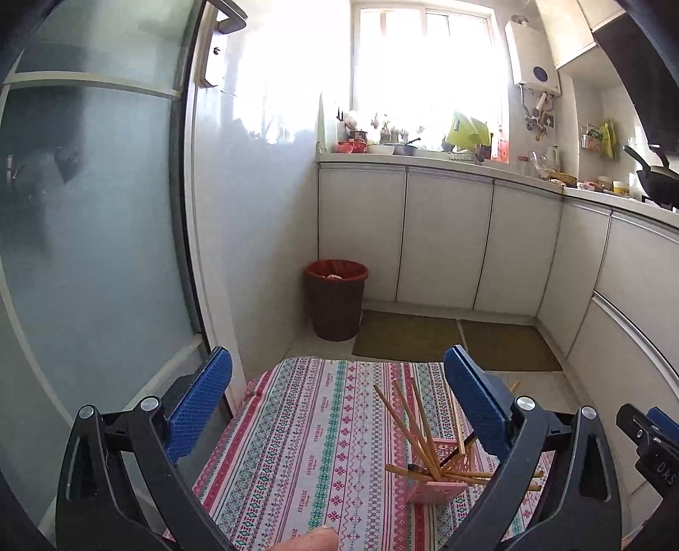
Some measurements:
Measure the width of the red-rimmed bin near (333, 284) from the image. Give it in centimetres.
24 cm.
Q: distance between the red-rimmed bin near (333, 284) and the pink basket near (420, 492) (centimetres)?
80 cm.
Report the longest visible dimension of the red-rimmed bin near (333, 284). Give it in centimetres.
37 cm.
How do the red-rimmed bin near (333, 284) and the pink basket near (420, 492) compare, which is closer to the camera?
The pink basket.
